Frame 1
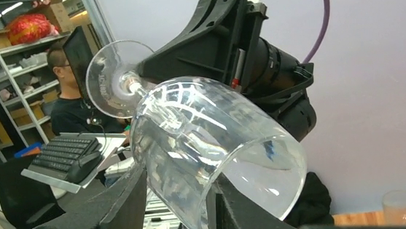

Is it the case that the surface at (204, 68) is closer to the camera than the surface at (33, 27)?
yep

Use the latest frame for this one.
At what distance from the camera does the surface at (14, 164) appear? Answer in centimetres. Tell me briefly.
242.2 centimetres, roughly.

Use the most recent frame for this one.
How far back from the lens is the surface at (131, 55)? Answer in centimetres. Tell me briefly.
Approximately 25.5 centimetres.

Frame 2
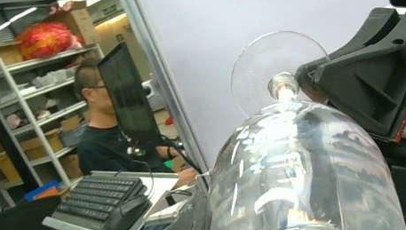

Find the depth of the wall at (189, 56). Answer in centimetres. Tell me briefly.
Looks like 89.3 centimetres.

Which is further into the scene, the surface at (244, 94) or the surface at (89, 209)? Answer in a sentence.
The surface at (89, 209) is farther.

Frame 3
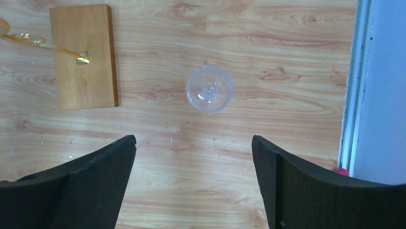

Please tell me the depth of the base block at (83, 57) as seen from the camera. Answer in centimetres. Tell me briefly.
41.5 centimetres, roughly.

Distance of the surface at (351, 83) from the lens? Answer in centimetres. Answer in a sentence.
Its depth is about 43.4 centimetres.

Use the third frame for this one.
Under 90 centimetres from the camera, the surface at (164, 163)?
yep

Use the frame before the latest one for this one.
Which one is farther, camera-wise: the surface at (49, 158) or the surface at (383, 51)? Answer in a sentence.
The surface at (49, 158) is more distant.

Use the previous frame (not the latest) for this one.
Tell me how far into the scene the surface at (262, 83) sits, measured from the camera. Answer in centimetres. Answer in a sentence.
It's about 26.1 centimetres away.

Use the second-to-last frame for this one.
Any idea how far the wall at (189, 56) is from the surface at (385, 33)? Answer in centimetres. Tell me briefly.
About 63.1 centimetres, straight-line.

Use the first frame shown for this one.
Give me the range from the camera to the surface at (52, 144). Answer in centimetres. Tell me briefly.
100.1 centimetres from the camera.

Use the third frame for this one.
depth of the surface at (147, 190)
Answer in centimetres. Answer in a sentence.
It's 44.8 centimetres away.

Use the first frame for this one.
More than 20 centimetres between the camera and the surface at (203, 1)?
yep

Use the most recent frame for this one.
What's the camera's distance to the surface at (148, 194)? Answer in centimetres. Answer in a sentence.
It's about 44.8 centimetres away.

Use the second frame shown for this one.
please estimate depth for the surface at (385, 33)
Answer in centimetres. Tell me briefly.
Looks like 28.8 centimetres.

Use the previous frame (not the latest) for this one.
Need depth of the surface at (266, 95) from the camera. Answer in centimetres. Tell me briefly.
Maybe 26.2 centimetres.

